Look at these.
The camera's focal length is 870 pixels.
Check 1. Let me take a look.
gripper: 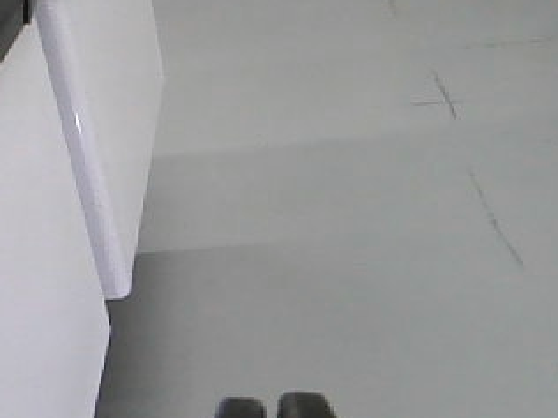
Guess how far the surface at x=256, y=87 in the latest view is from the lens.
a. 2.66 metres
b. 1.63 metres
a.
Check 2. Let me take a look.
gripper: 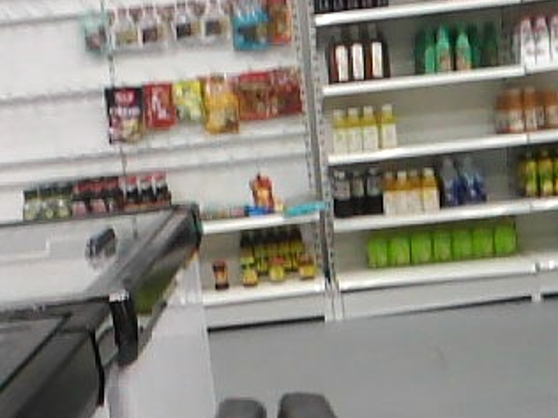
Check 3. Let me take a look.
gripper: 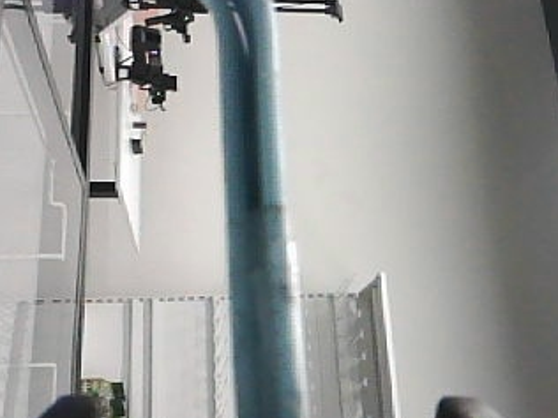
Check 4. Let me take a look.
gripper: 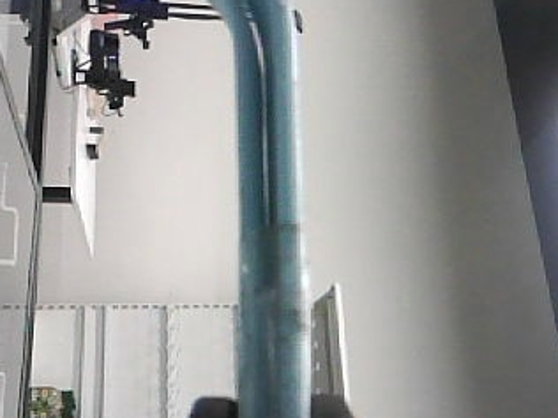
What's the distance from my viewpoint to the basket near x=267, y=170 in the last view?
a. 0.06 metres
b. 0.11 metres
b.
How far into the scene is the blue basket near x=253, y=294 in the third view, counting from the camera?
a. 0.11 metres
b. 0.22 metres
a.
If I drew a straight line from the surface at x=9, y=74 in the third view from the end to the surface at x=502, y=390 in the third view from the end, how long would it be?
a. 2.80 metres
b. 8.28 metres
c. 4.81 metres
a.
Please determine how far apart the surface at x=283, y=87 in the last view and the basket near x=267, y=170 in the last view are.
0.01 metres.
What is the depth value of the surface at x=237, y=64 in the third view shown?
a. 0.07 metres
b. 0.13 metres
b.
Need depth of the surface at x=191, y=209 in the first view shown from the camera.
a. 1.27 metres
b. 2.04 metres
b.
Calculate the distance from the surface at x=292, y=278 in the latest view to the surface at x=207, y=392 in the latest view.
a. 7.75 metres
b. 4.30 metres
b.
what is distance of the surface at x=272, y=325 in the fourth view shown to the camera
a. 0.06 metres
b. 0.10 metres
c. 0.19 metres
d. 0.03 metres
b.
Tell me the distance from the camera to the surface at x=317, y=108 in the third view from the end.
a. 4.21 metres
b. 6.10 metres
a.
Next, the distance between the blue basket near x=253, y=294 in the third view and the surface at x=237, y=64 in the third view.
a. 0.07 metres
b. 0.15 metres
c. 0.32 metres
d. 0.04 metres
d.
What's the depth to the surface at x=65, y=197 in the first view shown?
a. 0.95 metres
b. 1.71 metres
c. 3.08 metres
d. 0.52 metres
a.
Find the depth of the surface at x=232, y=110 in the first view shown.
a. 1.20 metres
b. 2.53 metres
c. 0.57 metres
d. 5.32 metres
b.
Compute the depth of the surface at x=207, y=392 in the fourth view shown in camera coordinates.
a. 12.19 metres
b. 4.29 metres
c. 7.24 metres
b.
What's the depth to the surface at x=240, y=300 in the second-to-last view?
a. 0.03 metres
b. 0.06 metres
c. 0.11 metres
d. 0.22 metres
c.
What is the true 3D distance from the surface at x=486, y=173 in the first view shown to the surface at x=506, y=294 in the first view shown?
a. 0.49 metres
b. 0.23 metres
a.
